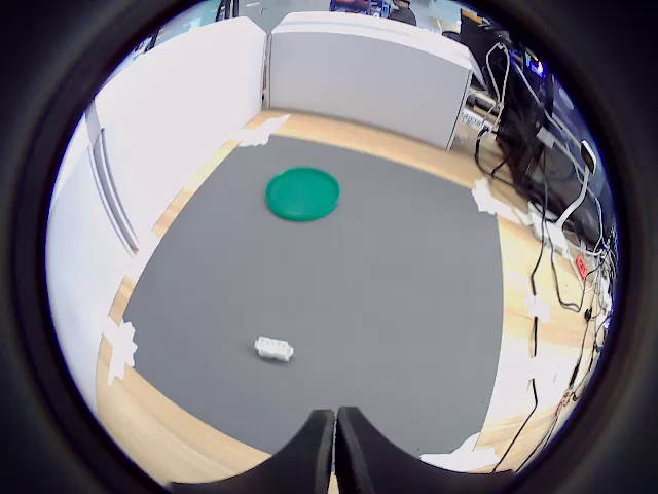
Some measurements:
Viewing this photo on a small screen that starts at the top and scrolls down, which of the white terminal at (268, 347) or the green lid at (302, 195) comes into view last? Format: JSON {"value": "the white terminal"}
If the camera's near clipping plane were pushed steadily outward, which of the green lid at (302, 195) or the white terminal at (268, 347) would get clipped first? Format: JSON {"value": "the white terminal"}
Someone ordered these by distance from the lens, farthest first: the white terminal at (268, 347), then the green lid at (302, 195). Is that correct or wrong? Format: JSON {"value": "wrong"}
